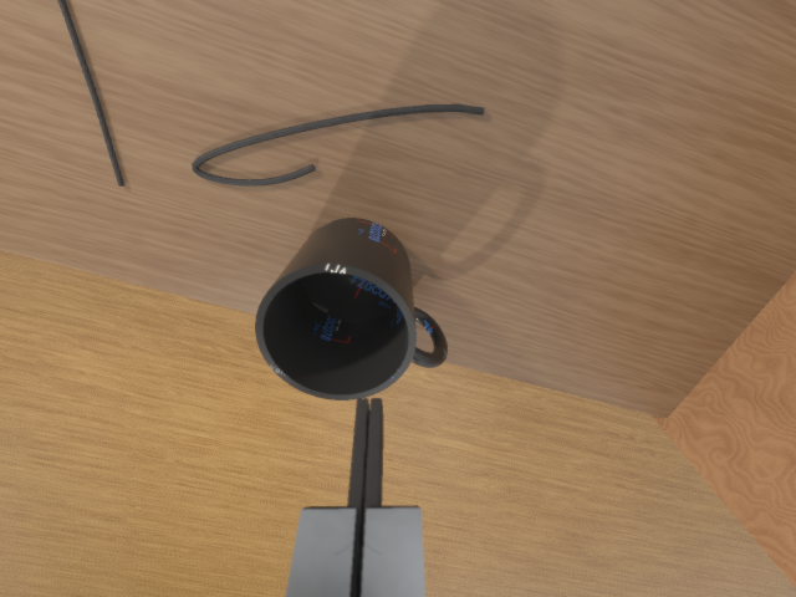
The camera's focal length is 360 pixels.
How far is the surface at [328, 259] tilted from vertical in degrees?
1

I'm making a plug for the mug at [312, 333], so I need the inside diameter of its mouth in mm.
81

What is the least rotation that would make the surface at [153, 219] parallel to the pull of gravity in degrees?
90

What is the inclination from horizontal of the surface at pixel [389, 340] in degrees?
90

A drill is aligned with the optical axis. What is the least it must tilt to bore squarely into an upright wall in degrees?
63

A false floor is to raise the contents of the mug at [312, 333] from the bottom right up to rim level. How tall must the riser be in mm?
86

